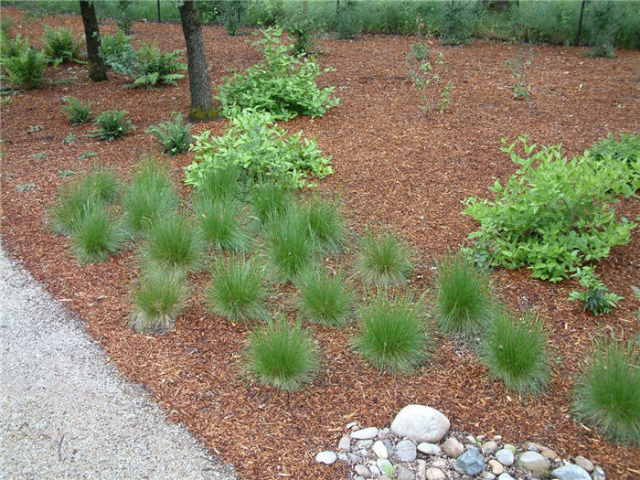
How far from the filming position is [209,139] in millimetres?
6637

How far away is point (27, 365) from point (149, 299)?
788 millimetres

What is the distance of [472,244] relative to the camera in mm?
4551

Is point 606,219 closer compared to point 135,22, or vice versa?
point 606,219

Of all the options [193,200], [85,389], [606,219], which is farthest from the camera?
[193,200]

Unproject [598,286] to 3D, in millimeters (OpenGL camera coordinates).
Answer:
(1666, -279, -3711)

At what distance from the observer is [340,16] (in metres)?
12.3

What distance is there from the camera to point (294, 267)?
4.26m

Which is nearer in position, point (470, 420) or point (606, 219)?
point (470, 420)

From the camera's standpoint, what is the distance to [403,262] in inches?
167

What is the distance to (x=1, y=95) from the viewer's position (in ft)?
30.2

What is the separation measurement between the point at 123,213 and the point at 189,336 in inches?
72.6

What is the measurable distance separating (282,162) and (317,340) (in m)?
2.22

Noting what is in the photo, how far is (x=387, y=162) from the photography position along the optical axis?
19.5 ft

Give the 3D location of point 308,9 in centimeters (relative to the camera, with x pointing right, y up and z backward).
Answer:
(-25, 510, -1372)

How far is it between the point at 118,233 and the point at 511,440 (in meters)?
3.30

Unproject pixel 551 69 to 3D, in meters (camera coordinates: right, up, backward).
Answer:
(3.42, 2.51, -9.16)

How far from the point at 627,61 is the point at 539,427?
8545 millimetres

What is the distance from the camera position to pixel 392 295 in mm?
4078

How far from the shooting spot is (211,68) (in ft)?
32.3

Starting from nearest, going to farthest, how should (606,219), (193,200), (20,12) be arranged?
1. (606,219)
2. (193,200)
3. (20,12)

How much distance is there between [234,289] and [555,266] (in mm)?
2083
